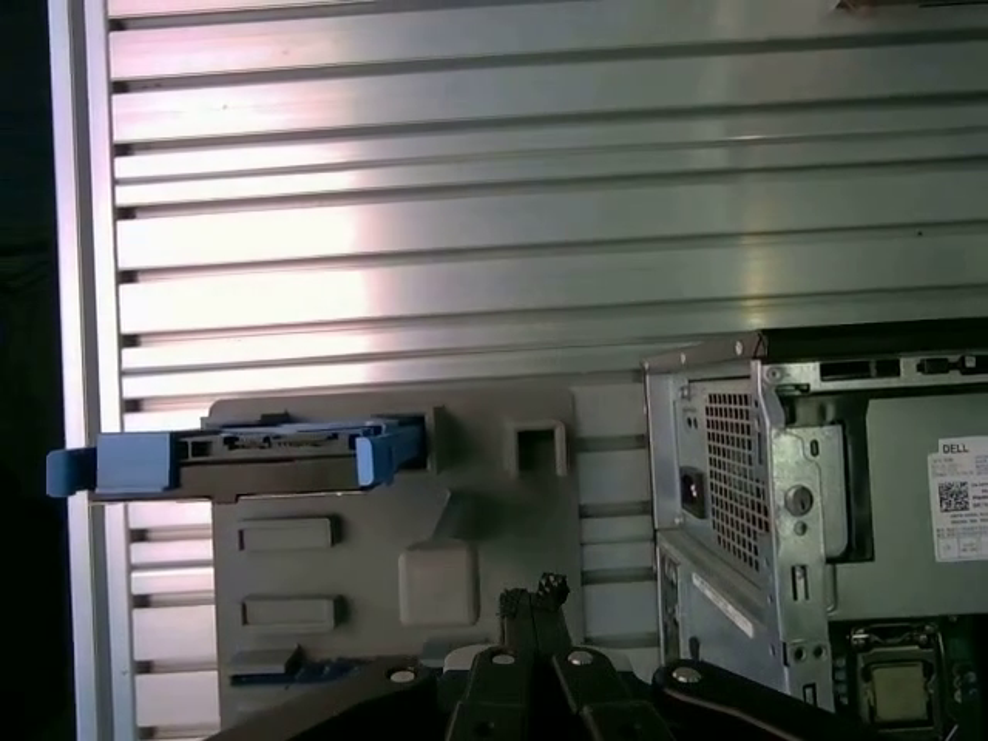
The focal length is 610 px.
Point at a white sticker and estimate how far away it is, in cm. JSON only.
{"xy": [959, 470], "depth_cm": 20.9}
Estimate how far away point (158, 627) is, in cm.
36.7
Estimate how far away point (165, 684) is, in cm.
36.5
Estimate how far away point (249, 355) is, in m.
0.372
